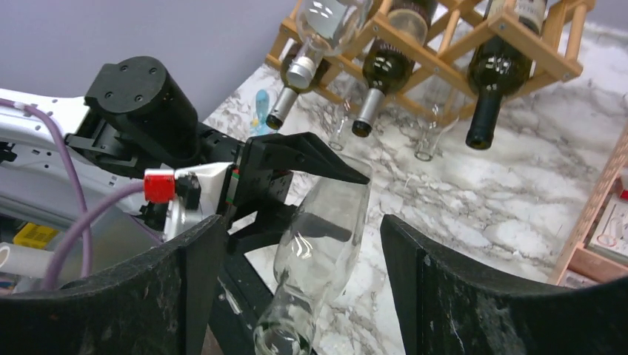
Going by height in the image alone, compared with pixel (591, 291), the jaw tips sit higher.
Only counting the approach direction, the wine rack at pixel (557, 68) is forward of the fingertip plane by 25.8 centimeters.
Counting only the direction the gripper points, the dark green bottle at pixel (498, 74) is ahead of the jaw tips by 27.5 centimeters.
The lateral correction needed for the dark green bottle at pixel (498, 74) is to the right.
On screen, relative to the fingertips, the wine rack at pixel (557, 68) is higher.
